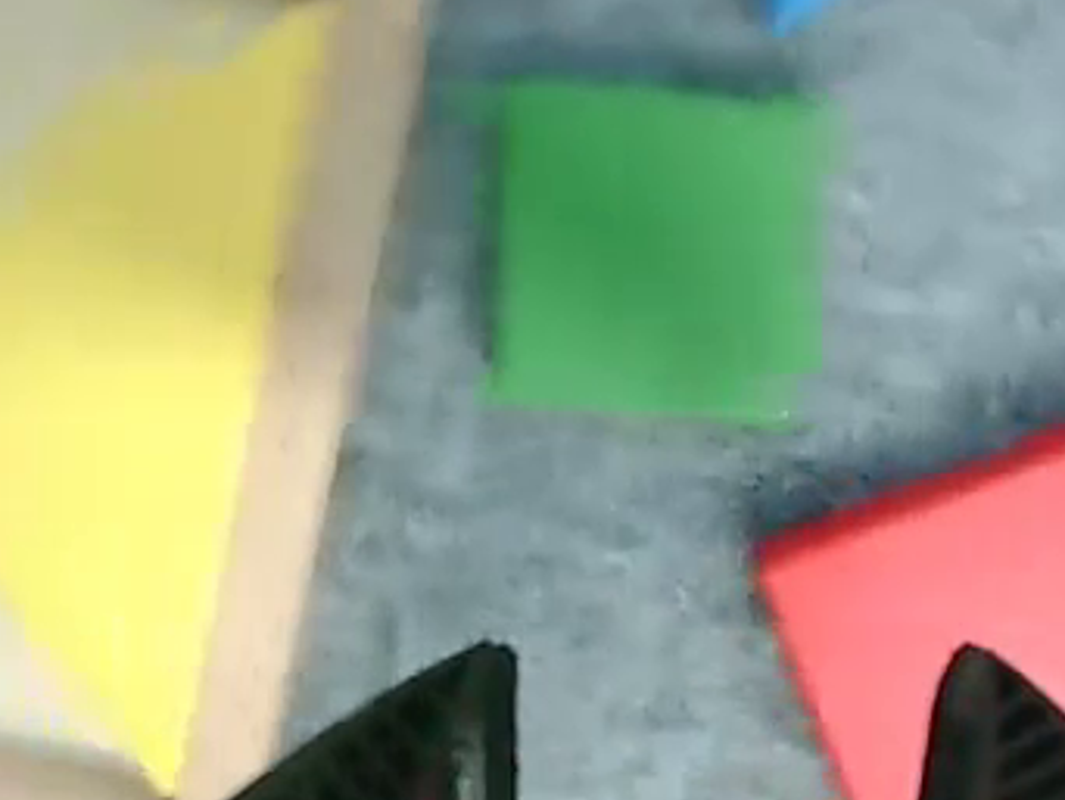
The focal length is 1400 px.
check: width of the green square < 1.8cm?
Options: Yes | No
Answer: No
